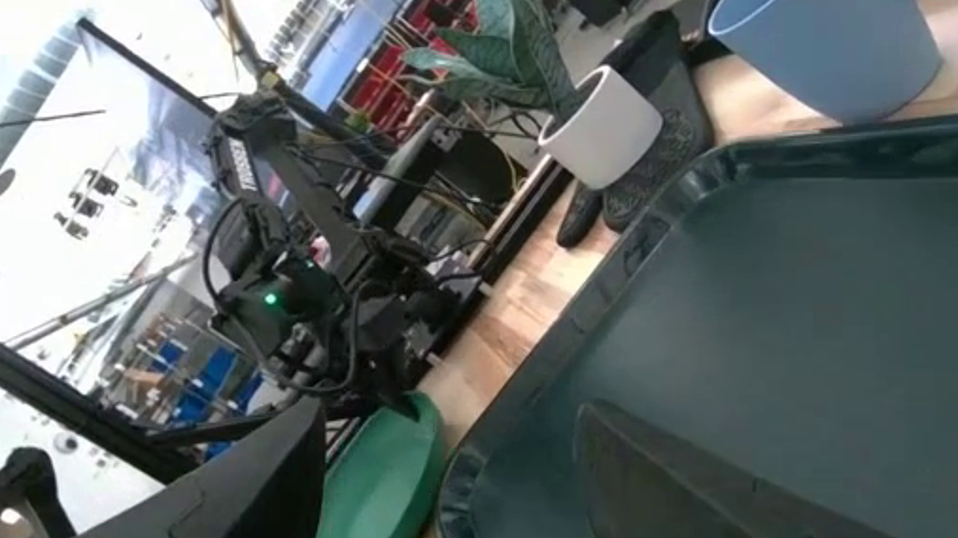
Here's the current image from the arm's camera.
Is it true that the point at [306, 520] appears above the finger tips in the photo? no
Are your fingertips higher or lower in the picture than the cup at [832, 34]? lower
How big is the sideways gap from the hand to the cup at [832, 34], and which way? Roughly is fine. 0.23 m to the right
